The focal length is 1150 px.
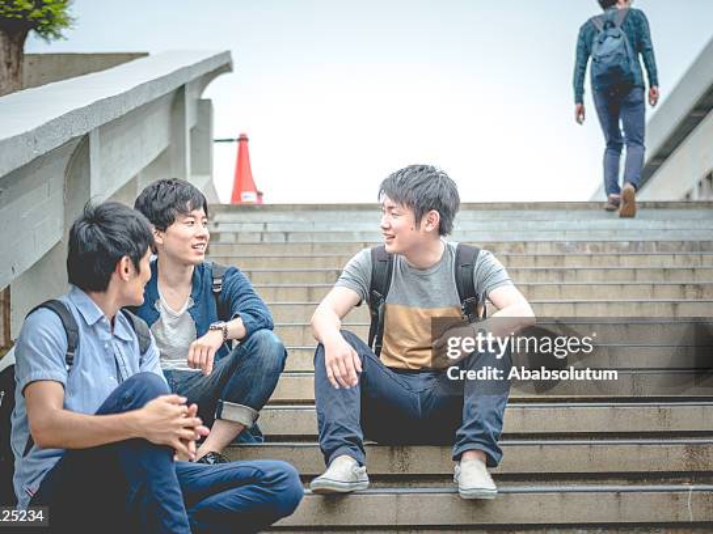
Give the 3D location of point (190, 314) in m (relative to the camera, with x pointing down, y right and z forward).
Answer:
(0.17, -0.58, 4.03)

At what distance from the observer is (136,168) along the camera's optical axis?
6444 millimetres

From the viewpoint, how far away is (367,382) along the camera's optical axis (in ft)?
12.6

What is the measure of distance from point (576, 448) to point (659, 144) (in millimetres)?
15716

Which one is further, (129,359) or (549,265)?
(549,265)

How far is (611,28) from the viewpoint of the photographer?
8.16m

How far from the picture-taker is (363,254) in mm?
4129

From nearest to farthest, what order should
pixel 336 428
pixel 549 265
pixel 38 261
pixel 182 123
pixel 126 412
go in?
pixel 126 412
pixel 336 428
pixel 38 261
pixel 549 265
pixel 182 123

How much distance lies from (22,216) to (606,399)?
234 centimetres

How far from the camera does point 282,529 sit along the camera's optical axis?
3647 mm

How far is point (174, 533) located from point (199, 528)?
0.75 ft

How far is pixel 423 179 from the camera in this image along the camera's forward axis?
4.05 m

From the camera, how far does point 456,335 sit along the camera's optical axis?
3.84m

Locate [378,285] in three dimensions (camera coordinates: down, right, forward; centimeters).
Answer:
(7, 8, 407)

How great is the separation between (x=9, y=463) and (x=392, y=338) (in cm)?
138

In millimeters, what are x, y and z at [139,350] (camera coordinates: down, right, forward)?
(236, -614, 3259)

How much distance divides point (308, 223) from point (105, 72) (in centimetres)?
211

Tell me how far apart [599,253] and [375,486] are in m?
3.36

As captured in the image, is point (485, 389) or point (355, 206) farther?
point (355, 206)

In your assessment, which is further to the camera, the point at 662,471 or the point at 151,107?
the point at 151,107

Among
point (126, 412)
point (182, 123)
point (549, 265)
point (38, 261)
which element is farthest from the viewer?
point (182, 123)

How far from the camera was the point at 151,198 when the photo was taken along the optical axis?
402 cm

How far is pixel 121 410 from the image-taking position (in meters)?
2.90
